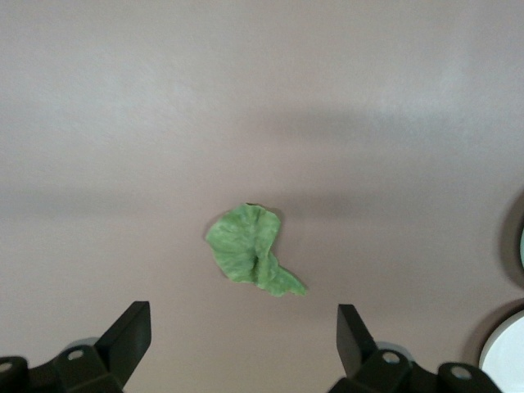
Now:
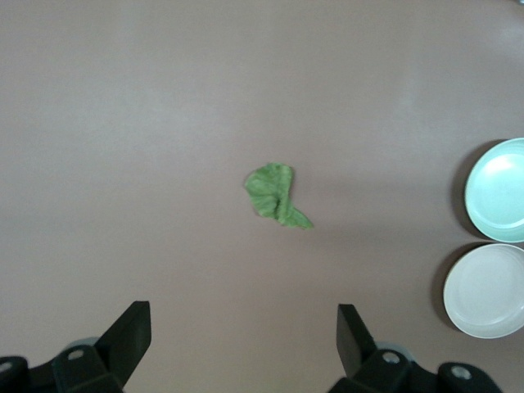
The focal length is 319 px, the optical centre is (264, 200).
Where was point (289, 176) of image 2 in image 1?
[274, 229]
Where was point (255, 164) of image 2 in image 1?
[219, 206]
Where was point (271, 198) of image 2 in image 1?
[245, 256]
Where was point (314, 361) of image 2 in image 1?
out of view
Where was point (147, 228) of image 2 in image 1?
[63, 302]
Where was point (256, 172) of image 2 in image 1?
[223, 219]
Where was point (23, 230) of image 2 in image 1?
out of view
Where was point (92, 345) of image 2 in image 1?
on the gripper
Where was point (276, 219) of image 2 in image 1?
[253, 282]
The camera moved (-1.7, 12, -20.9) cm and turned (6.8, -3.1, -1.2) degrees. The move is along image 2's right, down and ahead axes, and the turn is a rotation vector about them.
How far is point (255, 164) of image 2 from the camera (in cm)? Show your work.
In image 1: (219, 206)
Lens distortion: small
Without the rotation = (219, 206) rotated by (-6.8, 3.1, 1.2) degrees = (236, 243)
Parallax in y = 243 - 164 = 79 px
Pixels from centre = 243 - 200 = 43 px
Depth = (focal length * move down - pixels from centre * move ahead) / parallax = (319 * 12 - 43 * (-20.9)) / 79 = (3828 - (-898.7)) / 79 = 4726.7 / 79 = 59.8 cm
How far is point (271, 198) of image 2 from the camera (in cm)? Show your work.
In image 1: (245, 256)
Lens distortion: small
Without the rotation = (245, 256) rotated by (-6.8, 3.1, 1.2) degrees = (260, 296)
Parallax in y = 296 - 198 = 98 px
Pixels from centre = 296 - 200 = 96 px
Depth = (focal length * move down - pixels from centre * move ahead) / parallax = (319 * 12 - 96 * (-20.9)) / 98 = (3828 - (-2006.4)) / 98 = 5834.4 / 98 = 59.5 cm
